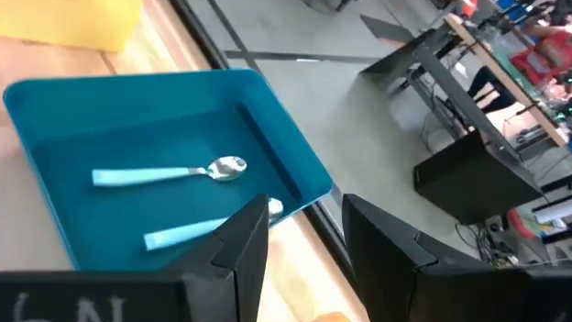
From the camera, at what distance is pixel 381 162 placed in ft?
7.190

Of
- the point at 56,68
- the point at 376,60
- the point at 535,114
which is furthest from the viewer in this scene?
the point at 376,60

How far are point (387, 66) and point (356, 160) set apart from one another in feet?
4.086

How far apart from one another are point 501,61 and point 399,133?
91.4cm

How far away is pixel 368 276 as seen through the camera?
85 millimetres

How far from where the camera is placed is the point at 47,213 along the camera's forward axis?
23.9 cm

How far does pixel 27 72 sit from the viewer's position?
28.8 cm

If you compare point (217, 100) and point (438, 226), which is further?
point (438, 226)

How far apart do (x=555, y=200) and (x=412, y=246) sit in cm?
383.1

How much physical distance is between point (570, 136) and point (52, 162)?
9.563 ft

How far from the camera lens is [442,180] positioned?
207.8cm

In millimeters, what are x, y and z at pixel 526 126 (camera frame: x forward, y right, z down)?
(2356, 1918, -278)

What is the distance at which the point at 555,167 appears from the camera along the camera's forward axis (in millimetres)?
2785

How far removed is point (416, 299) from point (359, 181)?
6.330 feet

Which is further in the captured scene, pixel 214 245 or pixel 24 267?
pixel 24 267

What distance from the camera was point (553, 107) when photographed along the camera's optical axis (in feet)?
7.559

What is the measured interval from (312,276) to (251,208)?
11.13 inches

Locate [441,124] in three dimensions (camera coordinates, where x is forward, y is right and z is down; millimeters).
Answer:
(2909, 1522, -360)

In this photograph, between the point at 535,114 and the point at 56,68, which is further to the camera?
the point at 535,114

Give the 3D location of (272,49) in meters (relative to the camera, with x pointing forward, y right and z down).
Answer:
(2.190, -0.098, -0.820)

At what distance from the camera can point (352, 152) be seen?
2060 millimetres

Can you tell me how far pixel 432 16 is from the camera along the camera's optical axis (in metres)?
5.472

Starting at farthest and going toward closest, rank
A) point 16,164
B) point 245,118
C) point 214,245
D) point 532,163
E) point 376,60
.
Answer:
point 376,60, point 532,163, point 245,118, point 16,164, point 214,245
